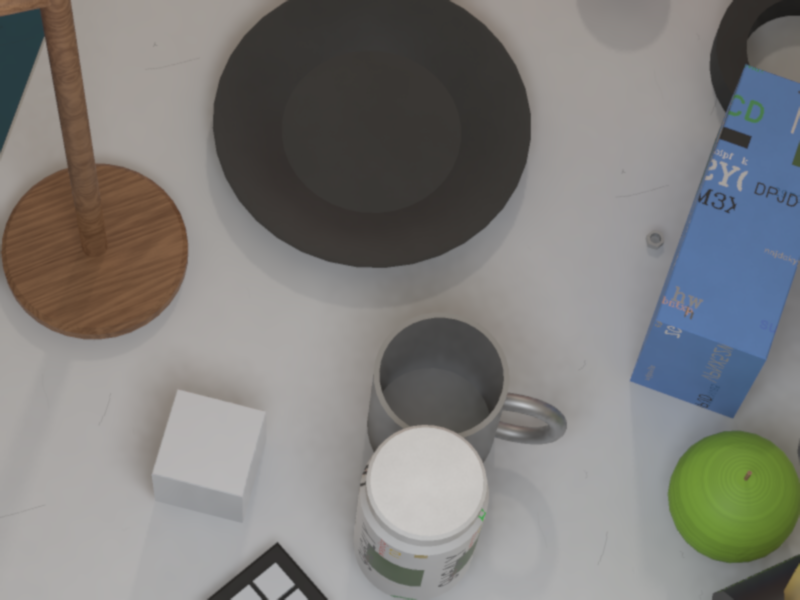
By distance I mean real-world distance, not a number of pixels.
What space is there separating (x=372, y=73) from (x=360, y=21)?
0.108 feet

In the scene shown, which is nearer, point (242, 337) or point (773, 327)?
point (773, 327)

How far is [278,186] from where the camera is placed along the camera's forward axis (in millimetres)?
1404

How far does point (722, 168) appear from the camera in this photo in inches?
52.17

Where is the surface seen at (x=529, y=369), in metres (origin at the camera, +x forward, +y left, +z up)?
(1.381, -0.074, -0.040)

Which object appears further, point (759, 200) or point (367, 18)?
point (367, 18)

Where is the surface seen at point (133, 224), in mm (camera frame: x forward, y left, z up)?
(1386, 154, 44)

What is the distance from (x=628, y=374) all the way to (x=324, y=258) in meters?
0.187

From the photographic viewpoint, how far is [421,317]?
4.262 feet

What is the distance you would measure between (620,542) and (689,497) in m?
0.063

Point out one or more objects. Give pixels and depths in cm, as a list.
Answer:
- jar (420, 512): 122.3 cm
- block (209, 455): 129.9 cm

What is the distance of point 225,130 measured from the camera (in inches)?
55.46

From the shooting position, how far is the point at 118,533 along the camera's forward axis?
1332mm

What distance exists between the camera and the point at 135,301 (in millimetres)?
1368

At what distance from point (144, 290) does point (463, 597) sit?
25.2 cm

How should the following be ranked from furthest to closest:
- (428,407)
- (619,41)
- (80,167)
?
(619,41), (428,407), (80,167)

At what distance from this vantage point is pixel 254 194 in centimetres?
139.6

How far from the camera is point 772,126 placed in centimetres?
133.6
